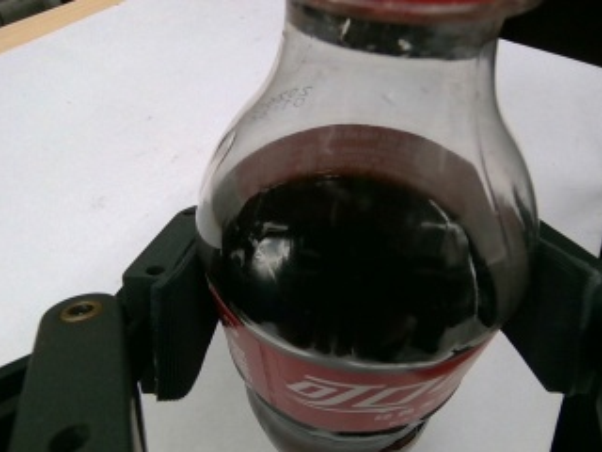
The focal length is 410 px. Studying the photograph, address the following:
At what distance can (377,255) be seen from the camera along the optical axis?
6.6cm

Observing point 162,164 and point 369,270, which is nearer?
point 369,270

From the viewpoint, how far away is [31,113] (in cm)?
32.3

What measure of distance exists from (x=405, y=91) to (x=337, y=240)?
2.5 centimetres

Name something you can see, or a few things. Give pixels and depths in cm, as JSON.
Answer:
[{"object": "cola bottle", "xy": [365, 274], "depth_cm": 6.7}]

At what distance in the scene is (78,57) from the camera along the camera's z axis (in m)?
0.375

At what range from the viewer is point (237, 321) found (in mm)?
78

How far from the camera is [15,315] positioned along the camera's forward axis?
216 mm

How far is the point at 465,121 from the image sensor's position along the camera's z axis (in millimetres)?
63

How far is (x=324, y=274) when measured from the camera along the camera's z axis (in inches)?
2.66

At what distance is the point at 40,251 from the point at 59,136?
10.6 centimetres

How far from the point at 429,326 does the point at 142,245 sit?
211mm

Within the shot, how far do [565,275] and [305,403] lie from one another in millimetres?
58

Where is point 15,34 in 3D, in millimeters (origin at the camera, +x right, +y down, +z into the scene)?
(-285, -191, 421)

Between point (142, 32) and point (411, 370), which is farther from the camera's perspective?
point (142, 32)

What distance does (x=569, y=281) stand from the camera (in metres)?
0.076

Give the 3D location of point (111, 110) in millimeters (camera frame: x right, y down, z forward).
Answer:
(-148, -91, 327)

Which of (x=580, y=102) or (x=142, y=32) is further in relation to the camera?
(x=142, y=32)
